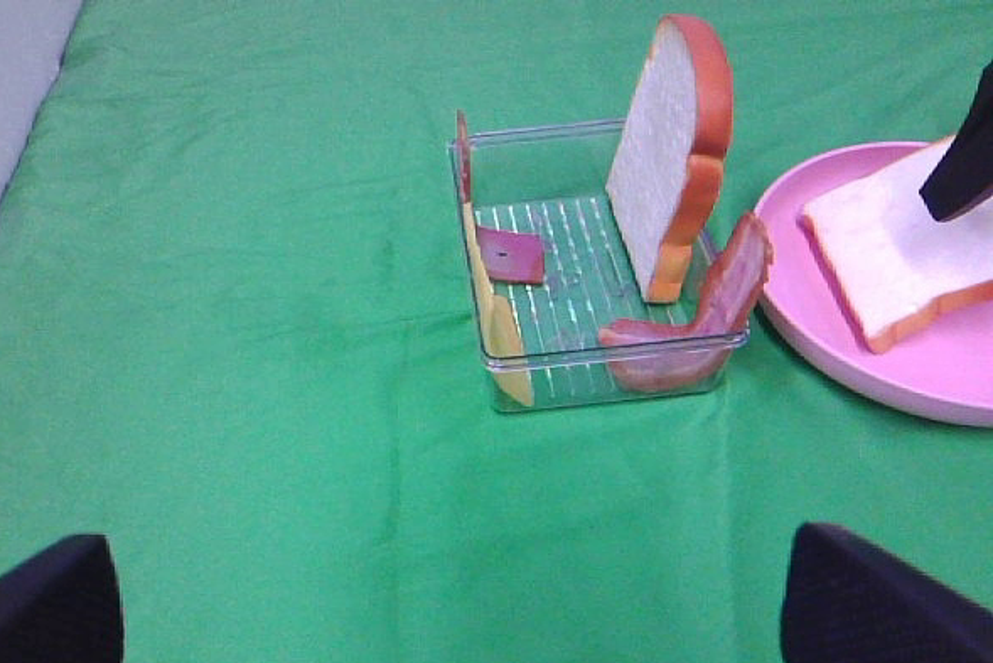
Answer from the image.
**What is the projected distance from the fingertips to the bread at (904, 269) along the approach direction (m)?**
Approx. 0.345 meters.

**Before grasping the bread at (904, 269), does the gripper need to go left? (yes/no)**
No.

